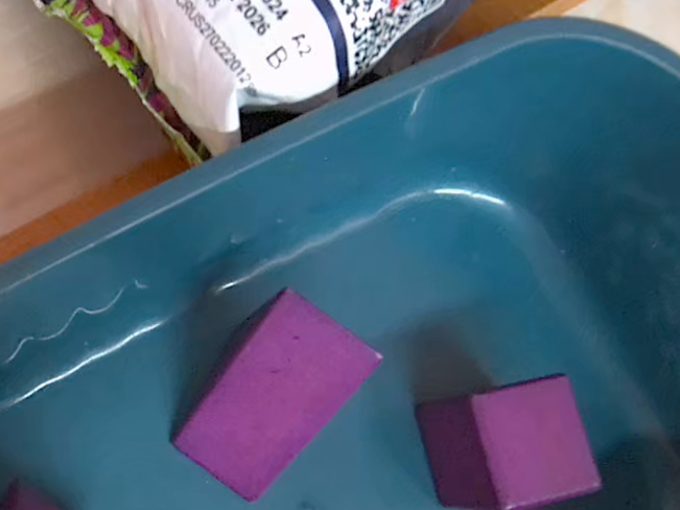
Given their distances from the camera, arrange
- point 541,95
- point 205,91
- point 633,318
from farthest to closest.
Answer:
point 633,318 > point 541,95 > point 205,91

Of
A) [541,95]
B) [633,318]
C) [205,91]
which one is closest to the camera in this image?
[205,91]

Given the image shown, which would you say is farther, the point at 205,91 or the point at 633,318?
the point at 633,318

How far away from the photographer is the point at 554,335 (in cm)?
25.1

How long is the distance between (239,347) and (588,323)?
0.12 meters

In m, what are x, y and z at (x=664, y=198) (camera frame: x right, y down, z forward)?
(0.079, -0.013, 0.224)

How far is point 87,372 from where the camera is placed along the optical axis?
187 mm

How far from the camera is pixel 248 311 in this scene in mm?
211

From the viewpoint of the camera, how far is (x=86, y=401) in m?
0.18

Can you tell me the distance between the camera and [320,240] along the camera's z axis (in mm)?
228

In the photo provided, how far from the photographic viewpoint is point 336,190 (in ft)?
0.69

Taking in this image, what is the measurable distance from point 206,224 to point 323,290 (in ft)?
0.21

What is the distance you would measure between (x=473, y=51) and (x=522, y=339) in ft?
0.31

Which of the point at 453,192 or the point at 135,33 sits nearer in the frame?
the point at 135,33

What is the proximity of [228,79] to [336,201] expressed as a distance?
66 millimetres

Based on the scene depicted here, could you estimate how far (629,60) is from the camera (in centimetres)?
20.7

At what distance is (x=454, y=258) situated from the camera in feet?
0.81

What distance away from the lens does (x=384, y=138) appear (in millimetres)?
197

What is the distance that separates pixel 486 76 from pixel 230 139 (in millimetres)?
69

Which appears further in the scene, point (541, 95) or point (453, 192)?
point (453, 192)

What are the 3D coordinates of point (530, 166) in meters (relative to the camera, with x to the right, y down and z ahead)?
(0.051, -0.024, 0.242)

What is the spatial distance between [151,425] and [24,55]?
117 mm

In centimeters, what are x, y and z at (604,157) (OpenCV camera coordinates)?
(6.6, -2.4, 22.8)
